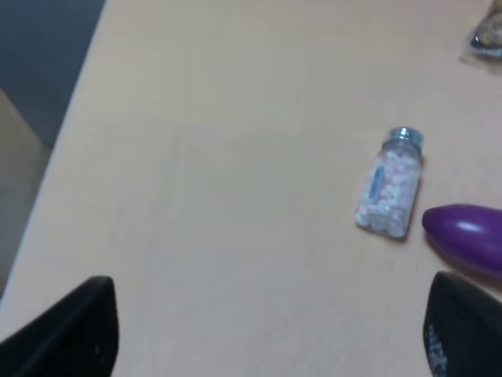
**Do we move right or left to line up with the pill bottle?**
right

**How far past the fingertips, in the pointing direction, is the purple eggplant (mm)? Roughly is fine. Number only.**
211

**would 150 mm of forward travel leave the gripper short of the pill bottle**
Yes

